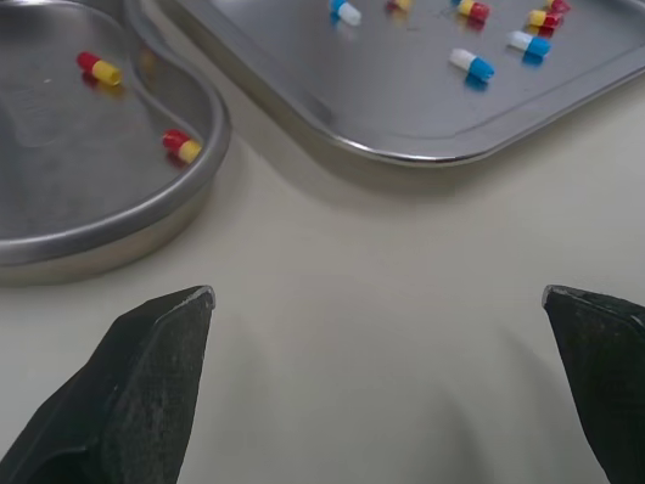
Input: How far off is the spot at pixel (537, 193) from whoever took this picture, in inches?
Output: The spot at pixel (537, 193) sits about 7.2 inches away.
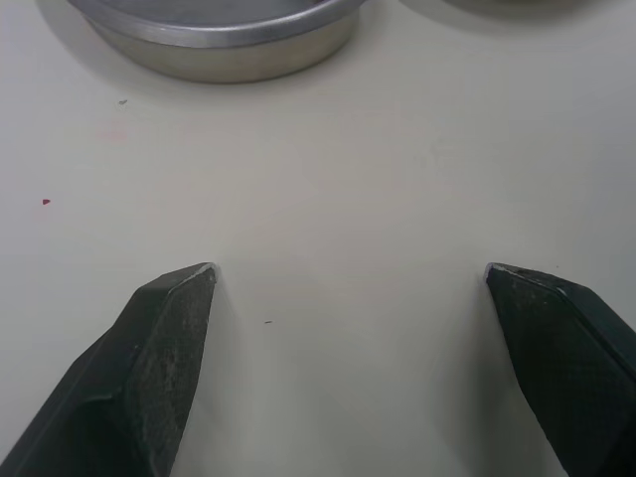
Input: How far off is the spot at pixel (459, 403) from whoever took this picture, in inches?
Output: The spot at pixel (459, 403) sits about 3.5 inches away.
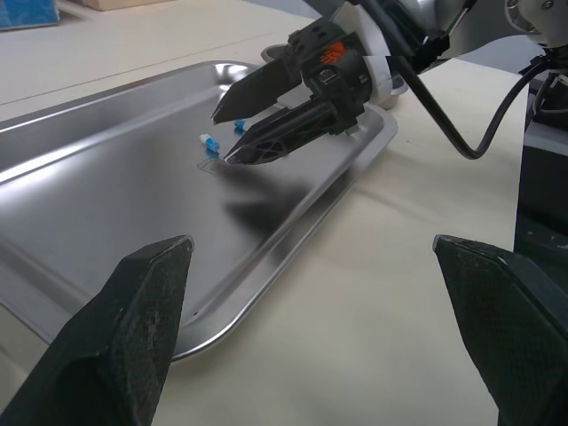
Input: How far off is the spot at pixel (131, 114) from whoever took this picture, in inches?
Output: The spot at pixel (131, 114) sits about 11.3 inches away.
